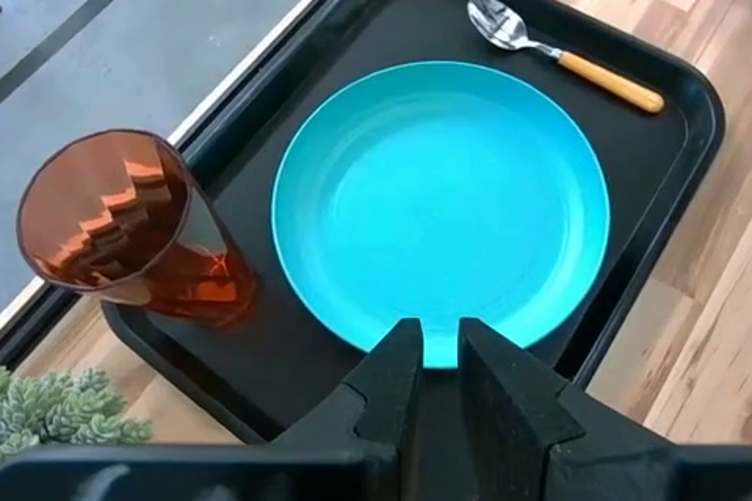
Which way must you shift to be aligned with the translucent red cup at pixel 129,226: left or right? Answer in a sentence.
With the gripper as reference, the translucent red cup at pixel 129,226 sits to the left.
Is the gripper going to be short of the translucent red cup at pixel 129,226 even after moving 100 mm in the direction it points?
yes
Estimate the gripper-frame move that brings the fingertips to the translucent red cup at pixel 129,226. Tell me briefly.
Shift 176 mm left, 33 mm down and 199 mm forward.
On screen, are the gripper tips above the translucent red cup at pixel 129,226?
No.
